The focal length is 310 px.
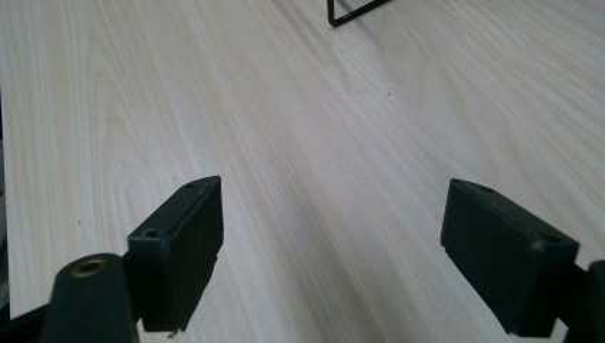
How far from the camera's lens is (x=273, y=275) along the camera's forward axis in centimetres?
14.3

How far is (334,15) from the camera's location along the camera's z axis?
0.208 metres

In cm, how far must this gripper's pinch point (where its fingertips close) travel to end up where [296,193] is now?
4.8

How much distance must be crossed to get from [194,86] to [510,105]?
0.183 meters

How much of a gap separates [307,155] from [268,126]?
0.030m

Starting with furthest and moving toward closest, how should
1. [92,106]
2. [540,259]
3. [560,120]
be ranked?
1. [92,106]
2. [560,120]
3. [540,259]

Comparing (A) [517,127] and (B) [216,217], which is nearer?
(B) [216,217]

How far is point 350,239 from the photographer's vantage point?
0.146 meters

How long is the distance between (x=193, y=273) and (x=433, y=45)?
18.4 cm

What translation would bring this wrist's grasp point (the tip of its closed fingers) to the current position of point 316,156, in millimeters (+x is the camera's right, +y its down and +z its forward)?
(-1, -14, 53)

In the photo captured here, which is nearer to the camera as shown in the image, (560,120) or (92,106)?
(560,120)

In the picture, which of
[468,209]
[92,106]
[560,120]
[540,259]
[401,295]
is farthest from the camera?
[92,106]

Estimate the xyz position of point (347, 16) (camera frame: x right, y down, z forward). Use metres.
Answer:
(0.030, -0.101, 0.202)

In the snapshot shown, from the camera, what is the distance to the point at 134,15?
0.233 m

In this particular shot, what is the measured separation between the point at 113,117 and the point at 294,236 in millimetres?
139

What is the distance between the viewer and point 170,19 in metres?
0.226

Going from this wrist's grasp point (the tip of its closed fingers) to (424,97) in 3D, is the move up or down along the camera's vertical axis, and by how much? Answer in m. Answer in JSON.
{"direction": "up", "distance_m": 0.047}

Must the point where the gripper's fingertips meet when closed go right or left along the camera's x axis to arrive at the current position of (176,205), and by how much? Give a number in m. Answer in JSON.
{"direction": "left", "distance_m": 0.041}

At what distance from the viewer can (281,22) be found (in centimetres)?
21.1

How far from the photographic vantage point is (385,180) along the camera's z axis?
15.6 centimetres

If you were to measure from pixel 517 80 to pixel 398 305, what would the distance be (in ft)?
0.451

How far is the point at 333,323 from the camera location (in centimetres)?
13.2

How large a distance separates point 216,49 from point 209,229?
0.522ft

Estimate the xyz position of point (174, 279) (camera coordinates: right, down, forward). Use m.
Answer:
(-0.027, 0.023, 0.067)

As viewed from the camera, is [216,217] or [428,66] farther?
[428,66]

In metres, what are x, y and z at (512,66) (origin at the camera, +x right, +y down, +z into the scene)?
(0.119, -0.059, 0.174)

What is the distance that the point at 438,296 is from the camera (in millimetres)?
132
